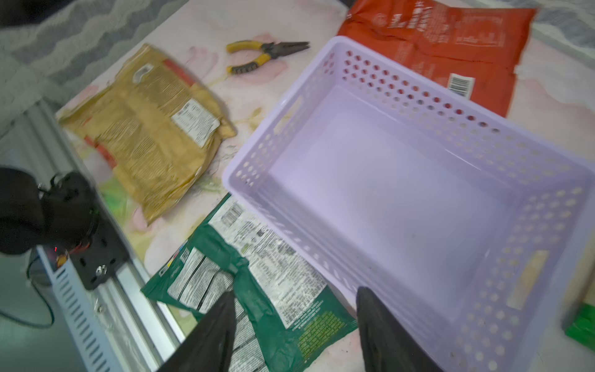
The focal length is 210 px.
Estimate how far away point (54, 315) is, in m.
0.314
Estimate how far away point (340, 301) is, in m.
0.283
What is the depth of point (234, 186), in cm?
26.8
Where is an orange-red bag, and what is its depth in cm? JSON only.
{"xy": [459, 45], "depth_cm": 33.8}
